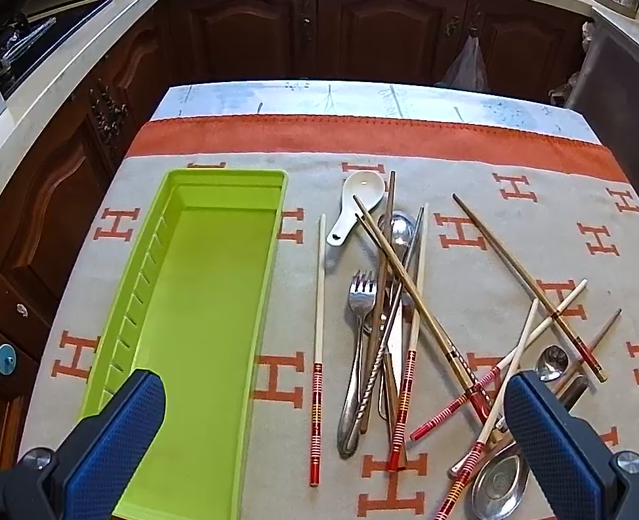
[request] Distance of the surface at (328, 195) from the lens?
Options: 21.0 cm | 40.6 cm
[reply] 40.6 cm
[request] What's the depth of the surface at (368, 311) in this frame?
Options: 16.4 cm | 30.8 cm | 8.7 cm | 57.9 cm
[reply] 30.8 cm
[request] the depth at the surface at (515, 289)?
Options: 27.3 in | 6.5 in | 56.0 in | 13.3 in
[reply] 13.3 in
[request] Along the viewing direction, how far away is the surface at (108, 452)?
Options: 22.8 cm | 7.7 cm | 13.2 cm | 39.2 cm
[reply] 7.7 cm
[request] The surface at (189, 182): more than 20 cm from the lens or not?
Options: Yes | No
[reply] Yes
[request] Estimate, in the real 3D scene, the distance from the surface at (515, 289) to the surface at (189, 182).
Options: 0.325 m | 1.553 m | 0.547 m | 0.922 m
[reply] 0.325 m
